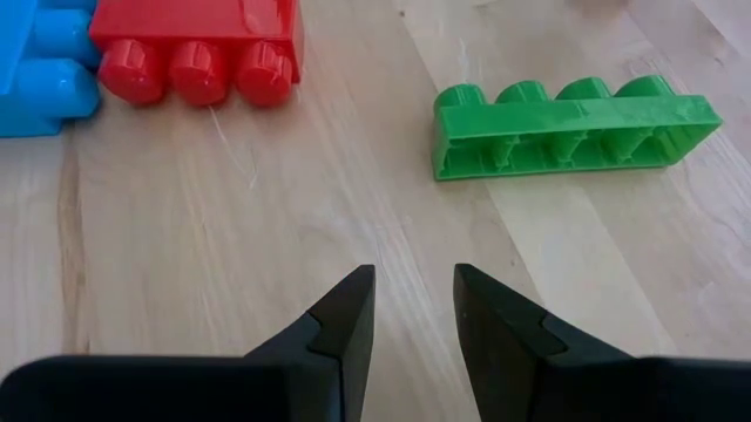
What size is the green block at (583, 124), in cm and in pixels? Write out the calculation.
Real size: about 12.8 cm
Opposite edges: (437, 133), (718, 116)
Apparent size = sqrt((718 - 437)^2 + (133 - 116)^2) = 282 px
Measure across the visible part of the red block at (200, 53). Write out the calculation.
Real size: about 9.2 cm
Opposite edges: (105, 53), (302, 53)
Apparent size = 302 - 105 = 197 px
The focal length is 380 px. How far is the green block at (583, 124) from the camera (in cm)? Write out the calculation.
Depth = focal length * real size / apparent size = 380 * 12.8 / 282 = 17.2 cm
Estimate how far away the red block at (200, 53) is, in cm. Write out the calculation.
Depth = focal length * real size / apparent size = 380 * 9.2 / 197 = 17.7 cm
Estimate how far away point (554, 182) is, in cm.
19.0
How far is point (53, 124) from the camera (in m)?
0.185
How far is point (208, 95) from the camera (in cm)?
18.7
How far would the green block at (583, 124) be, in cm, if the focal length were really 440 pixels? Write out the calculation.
Depth = focal length * real size / apparent size = 440 * 12.8 / 282 = 20.0 cm
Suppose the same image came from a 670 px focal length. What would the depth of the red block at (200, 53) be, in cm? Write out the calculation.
Depth = focal length * real size / apparent size = 670 * 9.2 / 197 = 31.3 cm
